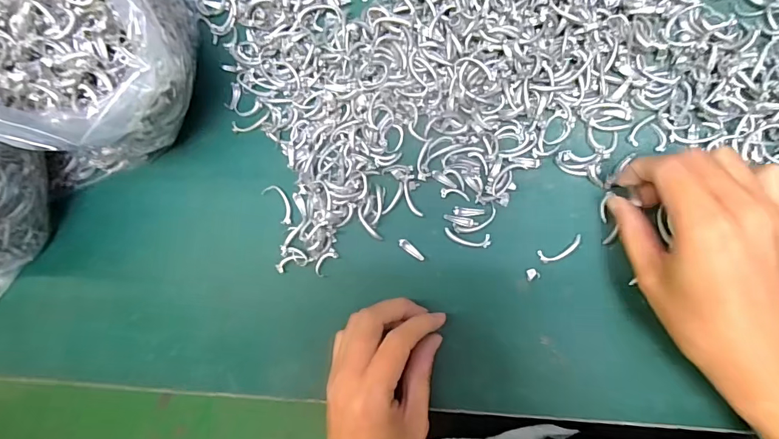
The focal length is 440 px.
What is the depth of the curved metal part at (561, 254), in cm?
28.5
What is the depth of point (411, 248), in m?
0.30
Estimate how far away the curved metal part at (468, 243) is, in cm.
29.4
